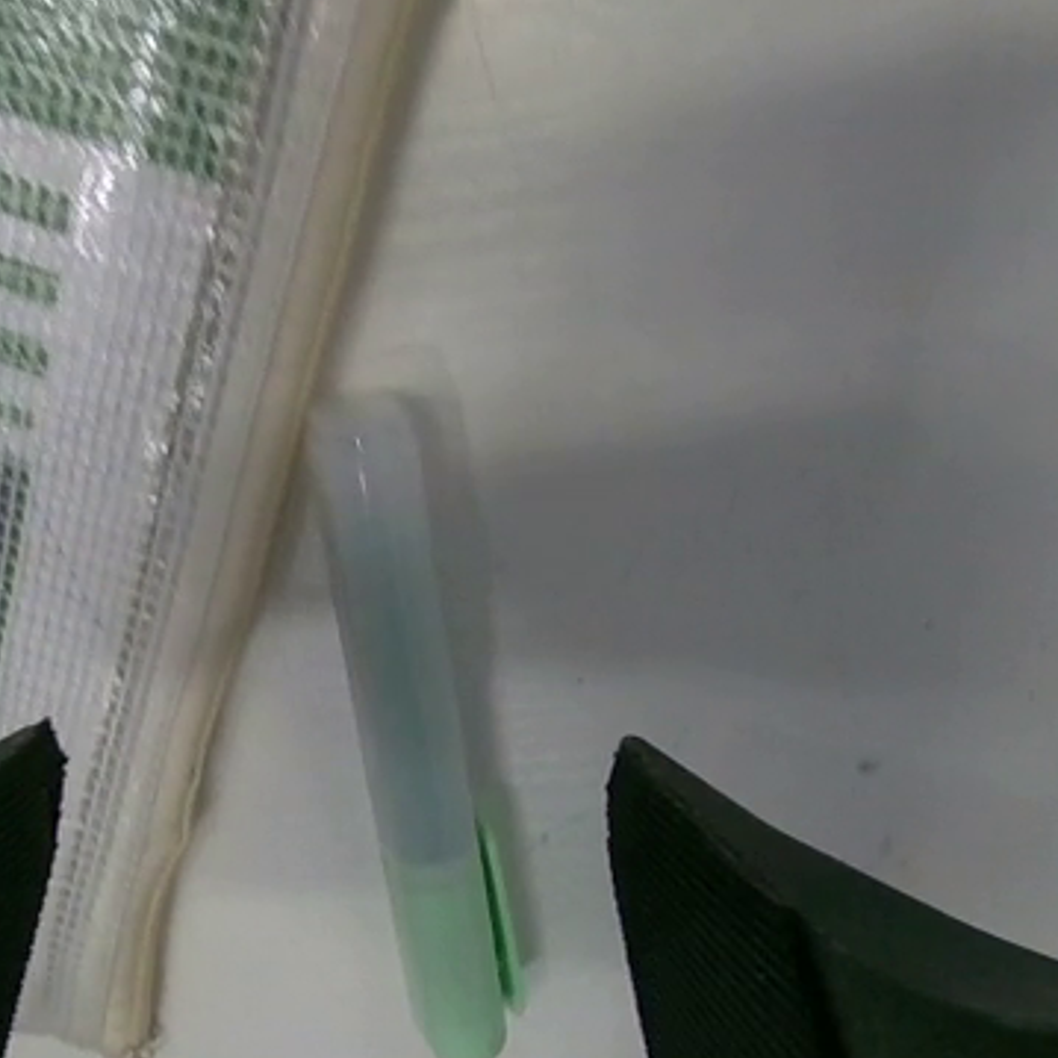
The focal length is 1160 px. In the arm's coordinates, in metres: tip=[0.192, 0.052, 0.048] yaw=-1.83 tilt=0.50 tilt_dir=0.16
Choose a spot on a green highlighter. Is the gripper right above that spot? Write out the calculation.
Green highlighter: pixel (458, 944)
Where the gripper would land: (378, 652)
Offset right in the image ≈ 0.015 m
Offset up in the image ≈ -0.052 m
Image right, in the arm's axes = (cos(yaw), sin(yaw)) = (cos(-1.83), sin(-1.83)) = (-0.256, -0.967)
Image up, in the arm's axes = (-sin(yaw), cos(yaw)) = (0.967, -0.256)
Move = offset right × image right + offset up × image up = 0.015 × (-0.256, -0.967) + (-0.052) × (0.967, -0.256) = (-0.054, -0.001) m
Target = tip + move = (0.192, 0.052) + (-0.054, -0.001) = (0.138, 0.051) m
Distance to move = √((-0.054)² + (-0.001)²) = 0.054 m
Lined up (within 0.02 m)? 0.054 ≥ 0.02, so no
